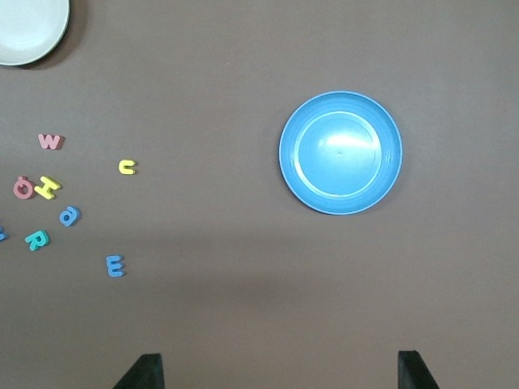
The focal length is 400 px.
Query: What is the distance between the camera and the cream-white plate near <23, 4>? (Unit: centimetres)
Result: 64.2 centimetres
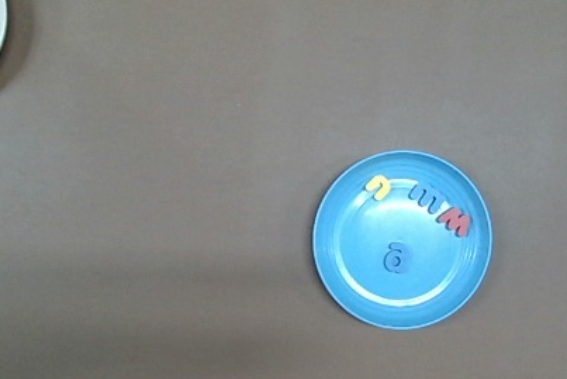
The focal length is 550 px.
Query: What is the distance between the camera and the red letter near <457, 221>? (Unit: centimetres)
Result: 61.5 centimetres
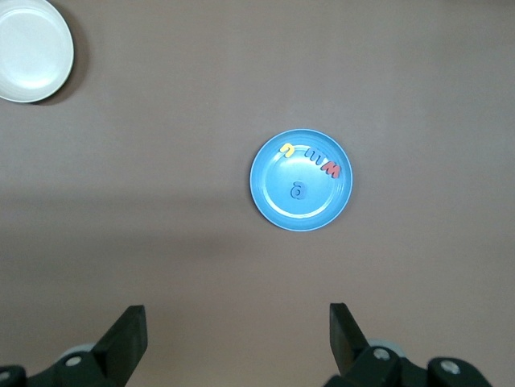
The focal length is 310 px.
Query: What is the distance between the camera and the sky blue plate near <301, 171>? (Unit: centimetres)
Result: 61.9 centimetres
